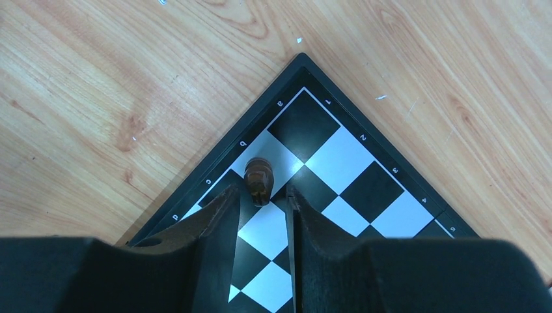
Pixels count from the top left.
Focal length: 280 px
> how far sideways is the board @ (303, 128) from the tool tip
right by 24 mm
> Would the board @ (303, 128) remain out ahead of the end effector after it moves 20 mm forward? True or false?
true
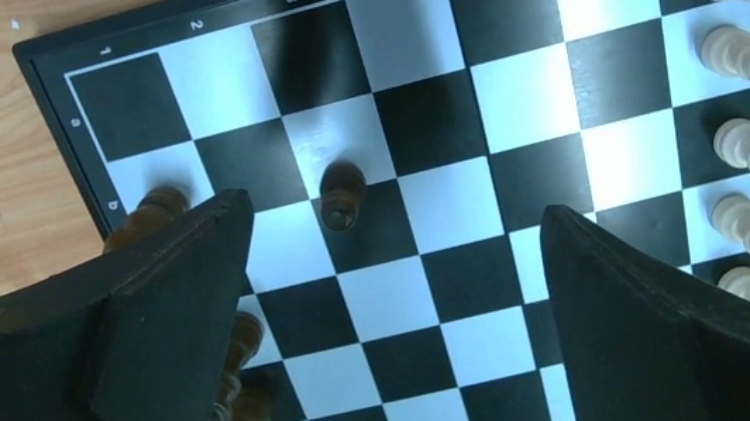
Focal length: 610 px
> how far sideways is the board @ (463, 55) from the tool tip
right by 21 mm
> Would the board @ (463, 55) remain out ahead of the end effector after it moves 30 mm forward? True or false?
true
